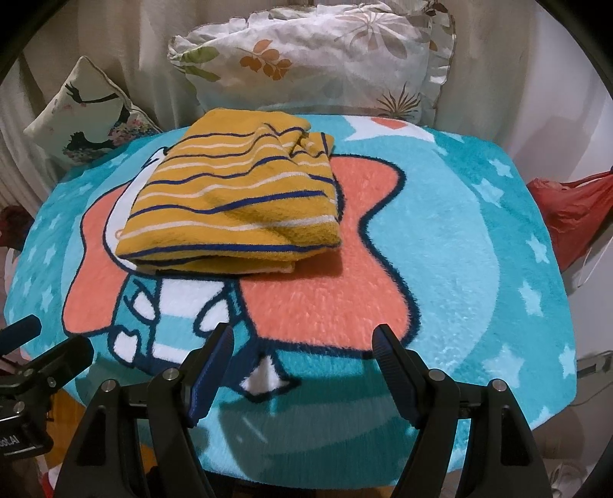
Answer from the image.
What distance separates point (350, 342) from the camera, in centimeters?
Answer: 17.6 centimeters
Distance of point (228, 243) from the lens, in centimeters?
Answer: 17.2 centimeters
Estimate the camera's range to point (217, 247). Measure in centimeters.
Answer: 17.2 centimeters
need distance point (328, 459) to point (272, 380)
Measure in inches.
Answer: 3.1 inches
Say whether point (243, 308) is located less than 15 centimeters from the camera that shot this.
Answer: nope
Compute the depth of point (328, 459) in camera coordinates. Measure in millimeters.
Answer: 130 millimeters
